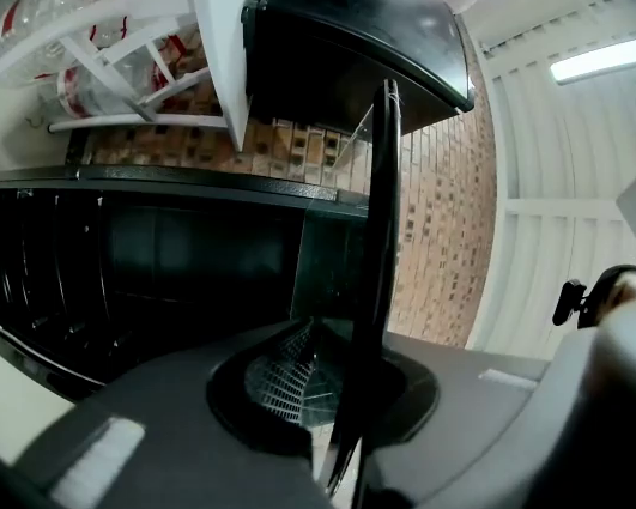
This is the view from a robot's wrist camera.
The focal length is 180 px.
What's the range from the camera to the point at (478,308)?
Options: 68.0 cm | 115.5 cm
115.5 cm
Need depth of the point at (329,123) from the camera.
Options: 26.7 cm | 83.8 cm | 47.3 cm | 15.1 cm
47.3 cm
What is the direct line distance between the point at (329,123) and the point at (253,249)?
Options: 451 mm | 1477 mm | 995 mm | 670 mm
451 mm
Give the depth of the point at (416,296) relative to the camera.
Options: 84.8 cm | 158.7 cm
84.8 cm
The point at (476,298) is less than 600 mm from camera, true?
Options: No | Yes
No
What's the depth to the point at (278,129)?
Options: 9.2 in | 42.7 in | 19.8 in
19.8 in
